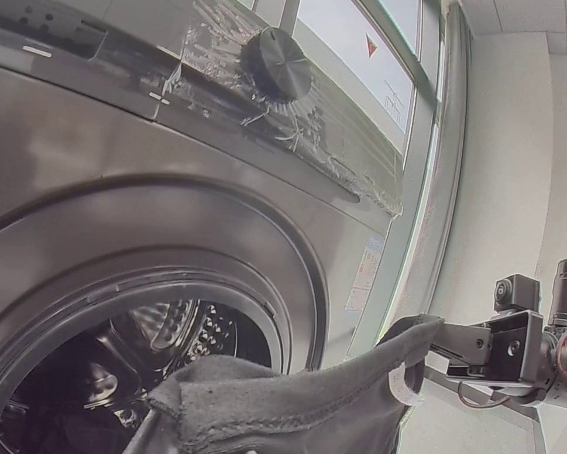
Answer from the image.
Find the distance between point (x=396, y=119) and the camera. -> ~1963mm
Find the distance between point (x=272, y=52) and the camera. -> ~213mm
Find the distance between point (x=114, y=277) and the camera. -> ~173mm
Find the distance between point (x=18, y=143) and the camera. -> ~111mm
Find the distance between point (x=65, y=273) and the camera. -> ~148mm
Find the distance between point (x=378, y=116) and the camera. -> ~1783mm
